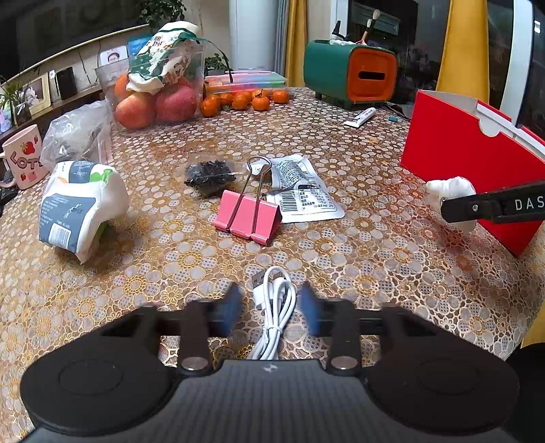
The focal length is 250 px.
Prompt: Guess how far pixel (165,356) is from the lens.
Response: 5.3 inches

Prompt: Between pixel (311,158) and pixel (165,356), how far is it?
Response: 10.6 inches

Prompt: Is pixel (246,32) more distant from the camera than 20 inches? Answer yes or no.
Response: yes

Prompt: Along the viewing direction, how far away is pixel (64,165)?
Response: 7.5 inches

